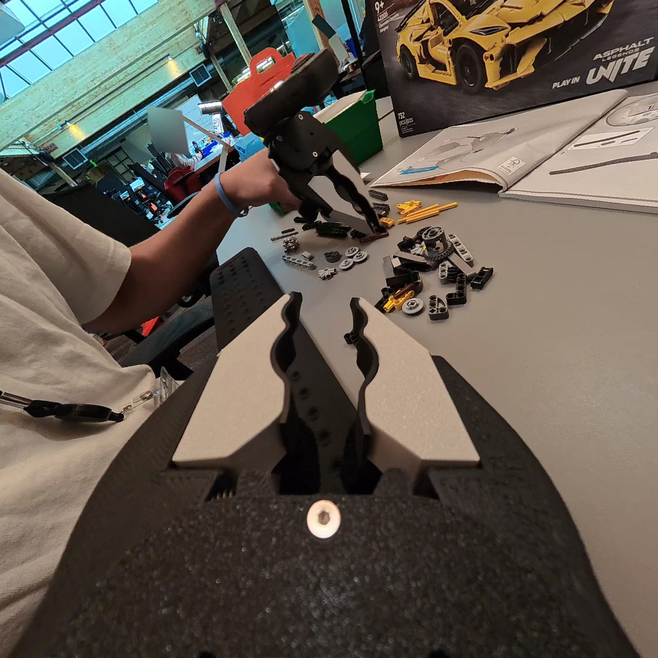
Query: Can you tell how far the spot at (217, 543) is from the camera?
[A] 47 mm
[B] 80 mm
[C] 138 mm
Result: A
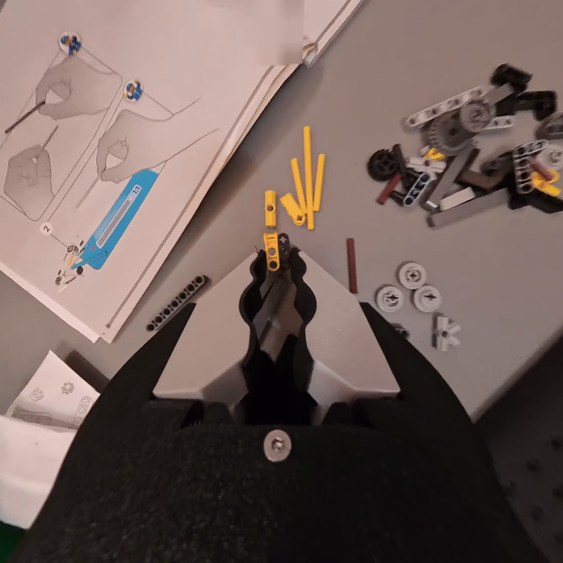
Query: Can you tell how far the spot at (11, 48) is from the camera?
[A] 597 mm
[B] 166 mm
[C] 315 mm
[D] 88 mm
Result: B
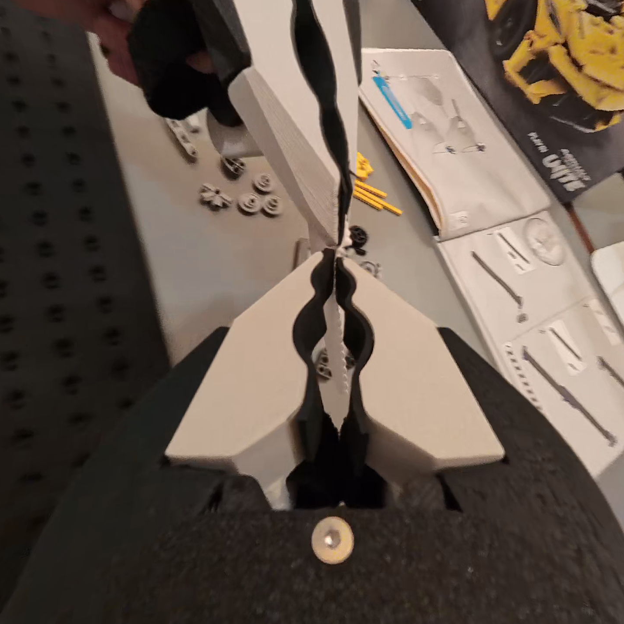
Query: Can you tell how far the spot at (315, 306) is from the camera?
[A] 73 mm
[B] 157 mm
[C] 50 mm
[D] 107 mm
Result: D
